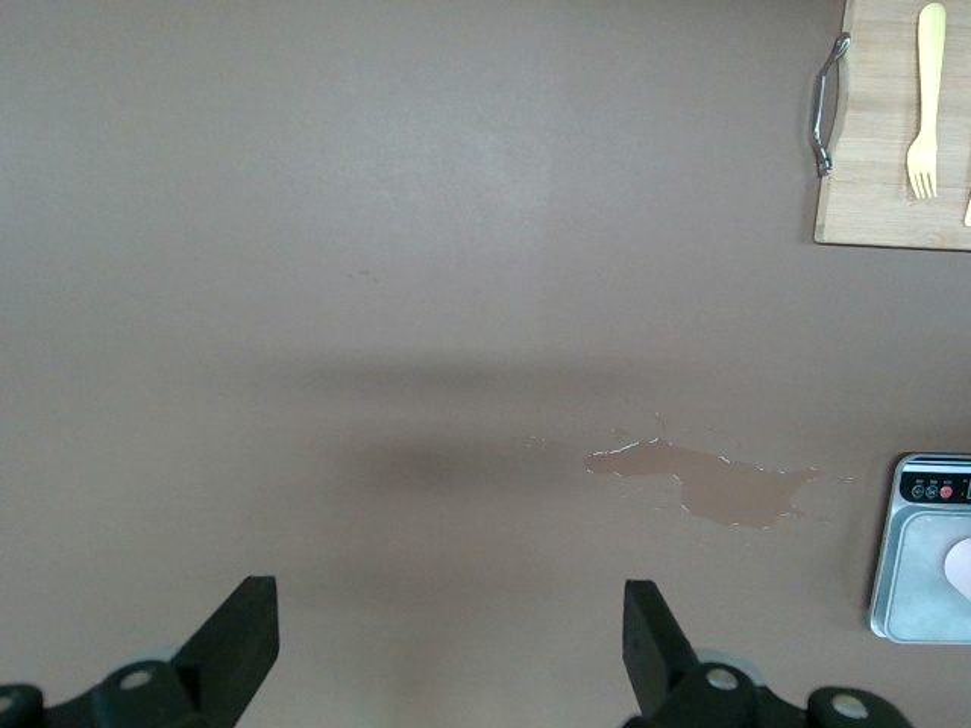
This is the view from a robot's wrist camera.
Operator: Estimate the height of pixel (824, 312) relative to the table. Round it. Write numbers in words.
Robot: zero centimetres
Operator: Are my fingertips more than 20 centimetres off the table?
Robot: yes
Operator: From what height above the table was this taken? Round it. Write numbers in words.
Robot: fifty-five centimetres
